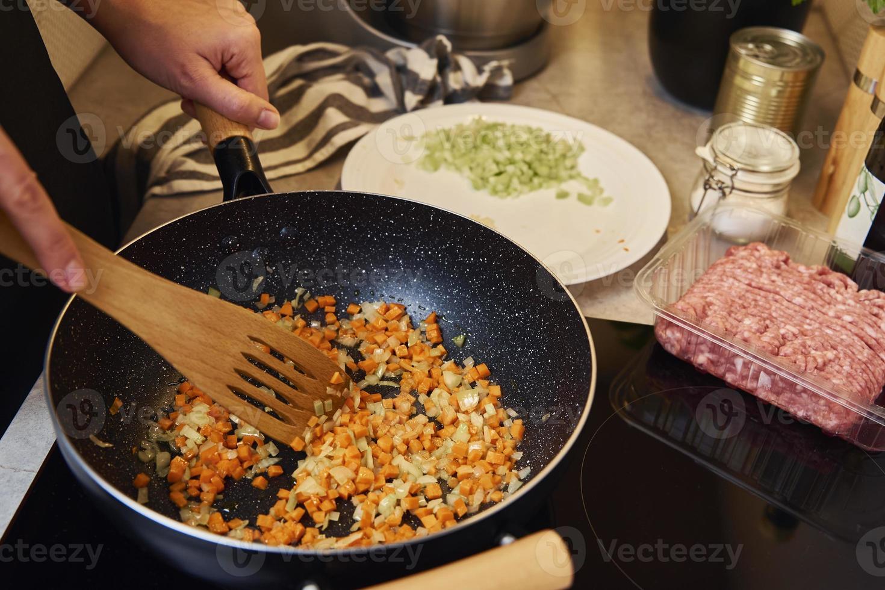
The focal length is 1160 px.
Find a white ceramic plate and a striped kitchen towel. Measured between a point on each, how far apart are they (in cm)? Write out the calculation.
White ceramic plate: pixel (529, 212), depth ~ 99.0 cm
Striped kitchen towel: pixel (309, 114), depth ~ 105.1 cm
Difference across the image ~ 21.6 cm
Depth difference = 105.1 - 99.0 = 6.1 cm
Distance = sqrt(difference across the image**2 + depth difference**2) = sqrt(21.6**2 + 6.1**2) = 22.4 cm
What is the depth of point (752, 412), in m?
0.832
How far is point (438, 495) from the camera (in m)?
0.760
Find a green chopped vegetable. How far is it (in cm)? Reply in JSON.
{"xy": [506, 158], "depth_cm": 102.1}
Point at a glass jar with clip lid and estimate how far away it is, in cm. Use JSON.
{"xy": [746, 173], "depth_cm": 91.8}
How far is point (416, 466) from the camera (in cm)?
77.7
